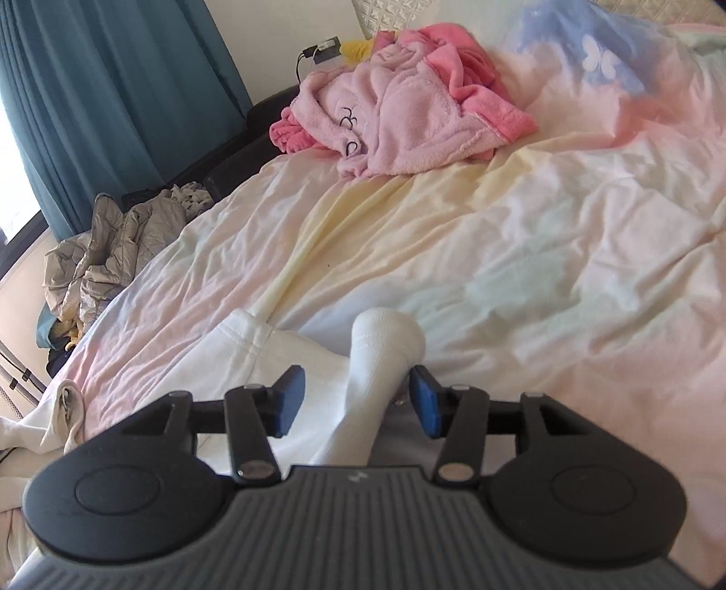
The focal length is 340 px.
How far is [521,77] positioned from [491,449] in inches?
19.63

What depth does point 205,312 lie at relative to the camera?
36.8 cm

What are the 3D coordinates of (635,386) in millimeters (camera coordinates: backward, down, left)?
(-132, 51, -152)

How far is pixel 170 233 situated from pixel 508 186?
1040mm

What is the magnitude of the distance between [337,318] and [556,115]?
39.4 centimetres

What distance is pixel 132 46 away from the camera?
1046 mm

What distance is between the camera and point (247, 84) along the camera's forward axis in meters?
1.575

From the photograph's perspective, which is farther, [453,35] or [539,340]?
[453,35]

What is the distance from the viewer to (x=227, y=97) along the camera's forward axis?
5.069 ft

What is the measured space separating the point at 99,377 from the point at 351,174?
0.477 metres

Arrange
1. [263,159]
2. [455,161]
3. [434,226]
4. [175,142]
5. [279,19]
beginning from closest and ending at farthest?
[434,226] < [455,161] < [263,159] < [279,19] < [175,142]

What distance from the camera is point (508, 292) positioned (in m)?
0.226

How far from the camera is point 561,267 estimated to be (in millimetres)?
217

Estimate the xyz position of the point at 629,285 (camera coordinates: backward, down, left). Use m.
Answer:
(-0.167, -0.004, -0.178)

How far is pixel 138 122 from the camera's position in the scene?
1.217 metres

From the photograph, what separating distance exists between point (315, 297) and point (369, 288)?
51 mm

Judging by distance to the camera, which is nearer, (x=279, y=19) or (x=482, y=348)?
(x=482, y=348)

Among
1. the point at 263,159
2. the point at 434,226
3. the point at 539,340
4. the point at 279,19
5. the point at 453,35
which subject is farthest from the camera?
the point at 279,19

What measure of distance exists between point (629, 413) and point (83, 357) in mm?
611

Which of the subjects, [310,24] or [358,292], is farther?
[310,24]

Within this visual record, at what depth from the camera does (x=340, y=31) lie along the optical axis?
1.064 meters

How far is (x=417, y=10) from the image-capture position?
0.762m

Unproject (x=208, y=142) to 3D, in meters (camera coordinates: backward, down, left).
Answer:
(-1.538, -0.787, 0.777)
